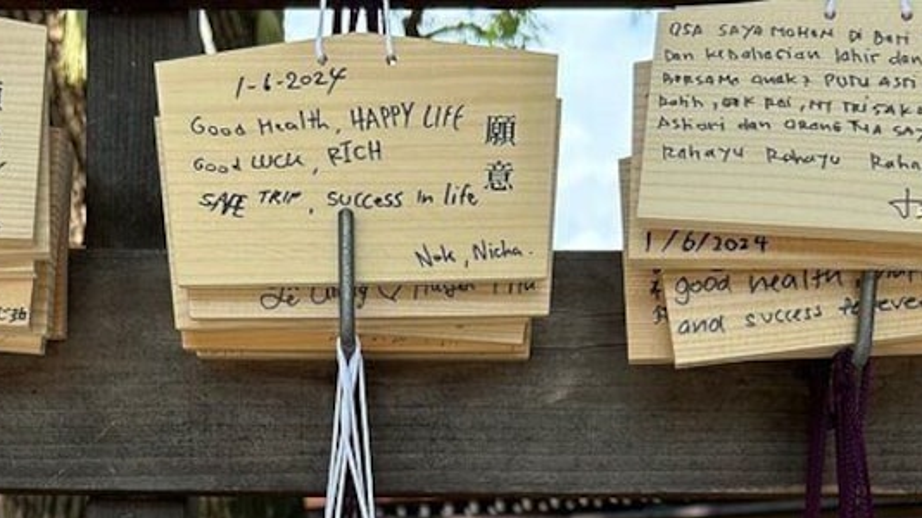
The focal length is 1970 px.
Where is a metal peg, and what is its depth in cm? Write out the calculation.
Position in the image: (347, 278)
Edge pixels: (346, 208), (347, 354)
Size in the image = √((347 − 346)² + (354 − 208)²) = 146 px
Actual size ≈ 5.1 cm
Depth = focal length × actual size / size in the image = 1970 × 5.1 / 146 = 68.8 cm
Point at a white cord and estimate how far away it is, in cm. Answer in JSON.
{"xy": [359, 480], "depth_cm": 71.2}
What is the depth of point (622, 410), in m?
0.73
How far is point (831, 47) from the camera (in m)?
0.67
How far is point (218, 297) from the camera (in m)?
0.69
